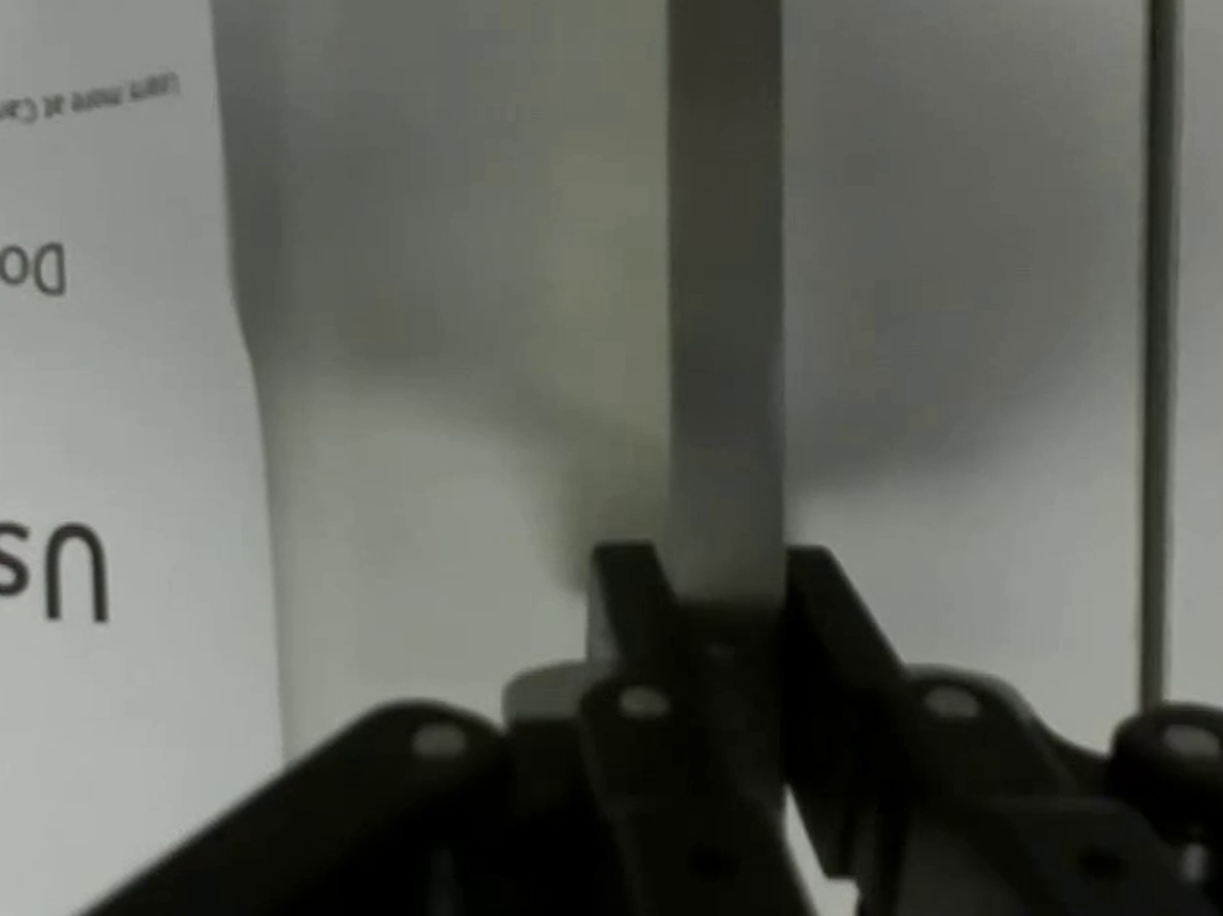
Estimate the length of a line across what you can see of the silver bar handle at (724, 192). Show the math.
Real size ≈ 1.2 cm
Edges: (668, 192), (783, 193)
Size in pixels = √((783 − 668)² + (193 − 192)²) = 115 px
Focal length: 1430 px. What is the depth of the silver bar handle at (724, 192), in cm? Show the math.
Distance = focal length × real size ÷ size in pixels = 1430 × 1.2 ÷ 115 = 14.9 cm
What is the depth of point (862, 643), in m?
0.142
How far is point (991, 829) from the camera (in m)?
0.102
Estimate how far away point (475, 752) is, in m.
0.118
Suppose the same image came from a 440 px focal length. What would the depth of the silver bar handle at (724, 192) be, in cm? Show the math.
Distance = focal length × real size ÷ size in pixels = 440 × 1.2 ÷ 115 = 4.6 cm
